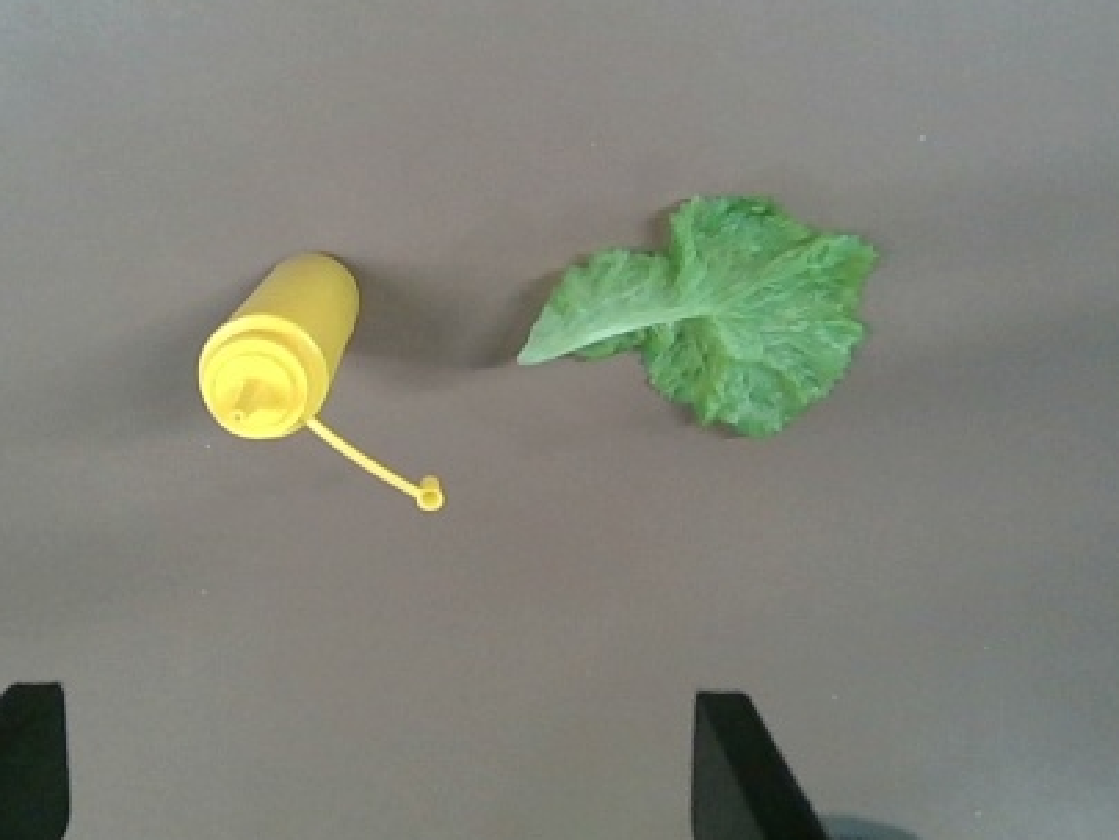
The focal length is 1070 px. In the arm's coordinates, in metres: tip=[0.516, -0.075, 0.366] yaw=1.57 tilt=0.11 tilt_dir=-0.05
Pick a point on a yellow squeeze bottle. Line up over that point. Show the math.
Yellow squeeze bottle: at (272, 357)
Where the gripper would land: (433, 278)
Error right in the image ≈ -0.053 m
Error up in the image ≈ 0.000 m
Image right, in the arm's axes = (cos(yaw), sin(yaw)) = (cos(1.57), sin(1.57)) = (0.001, 1.000)
Image up, in the arm's axes = (-sin(yaw), cos(yaw)) = (-1.000, 0.001)
Move = error right * image right + error up * image up = -0.053 * (0.001, 1.000) + 0.000 * (-1.000, 0.001) = (0.000, -0.053) m
New position = tip + move = (0.516, -0.075) + (0.000, -0.053) = (0.516, -0.128) m
Length of the move = sqrt(0.000^2 + (-0.053)^2) = 0.053 m
Lined up before moving (within 0.02 m)? 0.053 >= 0.02, so no
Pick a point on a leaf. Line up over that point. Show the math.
Leaf: at (739, 321)
Where the gripper would land: (433, 278)
Error right in the image ≈ 0.146 m
Error up in the image ≈ -0.019 m
Image right, in the arm's axes = (cos(yaw), sin(yaw)) = (cos(1.57), sin(1.57)) = (0.001, 1.000)
Image up, in the arm's axes = (-sin(yaw), cos(yaw)) = (-1.000, 0.001)
Move = error right * image right + error up * image up = 0.146 * (0.001, 1.000) + (-0.019) * (-1.000, 0.001) = (0.019, 0.146) m
New position = tip + move = (0.516, -0.075) + (0.019, 0.146) = (0.535, 0.071) m
Length of the move = sqrt(0.019^2 + 0.146^2) = 0.147 m
Lined up before moving (within 0.02 m)? 0.147 >= 0.02, so no
